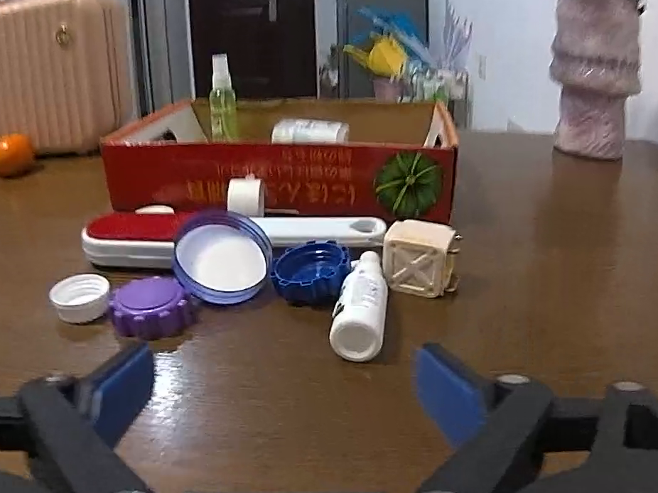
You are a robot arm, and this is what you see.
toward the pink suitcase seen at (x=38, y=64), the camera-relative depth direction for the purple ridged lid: farther
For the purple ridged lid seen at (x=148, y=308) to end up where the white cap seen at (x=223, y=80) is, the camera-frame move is 1cm right, 23cm up and 32cm forward.
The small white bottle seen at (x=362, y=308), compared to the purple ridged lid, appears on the right side in the image.
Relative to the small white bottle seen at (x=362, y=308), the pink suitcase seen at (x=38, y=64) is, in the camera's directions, 39cm left, 27cm up and 38cm forward.
